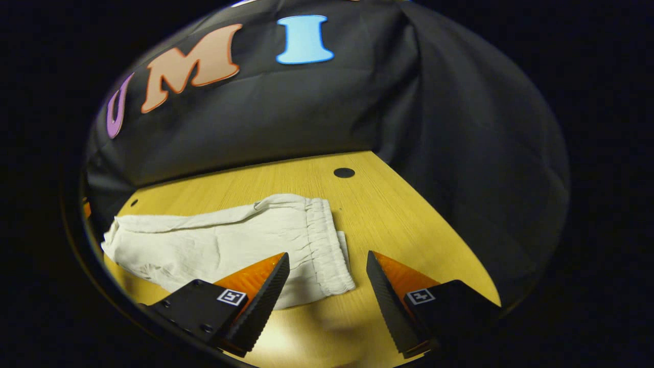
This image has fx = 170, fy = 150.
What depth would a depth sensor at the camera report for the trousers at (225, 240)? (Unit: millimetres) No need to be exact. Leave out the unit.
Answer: 213
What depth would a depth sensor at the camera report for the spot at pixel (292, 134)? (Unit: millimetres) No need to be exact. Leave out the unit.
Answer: 462
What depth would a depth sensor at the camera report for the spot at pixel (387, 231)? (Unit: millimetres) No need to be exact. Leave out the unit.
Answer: 237
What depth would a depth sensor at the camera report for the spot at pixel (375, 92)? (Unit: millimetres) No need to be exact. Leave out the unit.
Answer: 425
